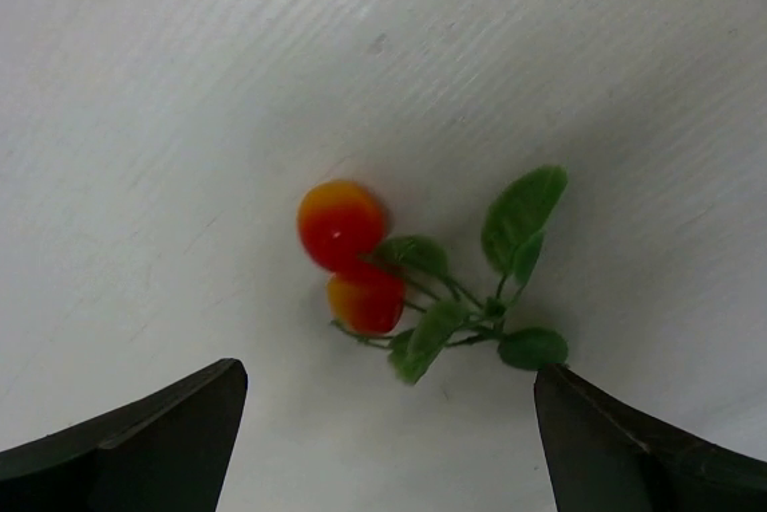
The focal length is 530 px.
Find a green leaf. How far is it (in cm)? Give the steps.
Position in the image: (518, 215)
Edge pixels: (487, 258), (551, 167)
Size in the image = sqrt((551 - 487)^2 + (258 - 167)^2) = 111 px
True size ≈ 3.2 cm
Depth = focal length * true size / size in the image = 530 * 3.2 / 111 = 15.3 cm
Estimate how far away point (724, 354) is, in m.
0.173
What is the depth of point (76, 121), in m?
0.153
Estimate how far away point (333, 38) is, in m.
0.134
